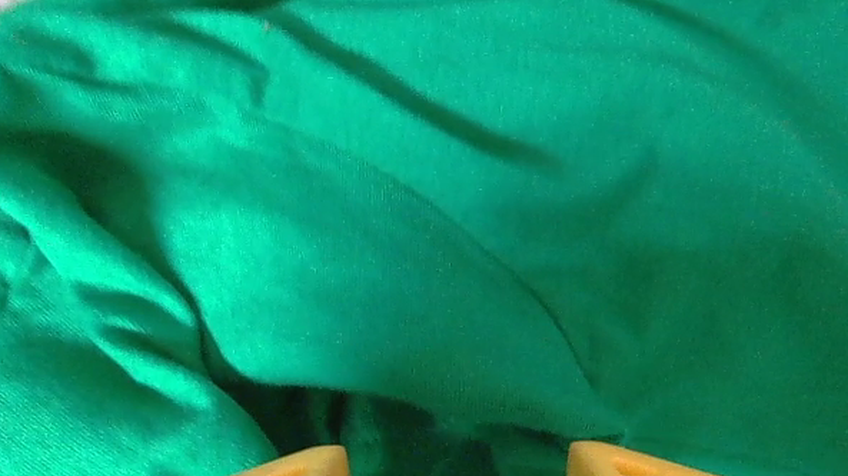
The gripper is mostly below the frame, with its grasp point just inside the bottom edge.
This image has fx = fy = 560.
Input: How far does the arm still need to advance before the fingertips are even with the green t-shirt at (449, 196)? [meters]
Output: 0.056 metres
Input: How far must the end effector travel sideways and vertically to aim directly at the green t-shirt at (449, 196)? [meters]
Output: left: 0.001 metres / up: 0.029 metres
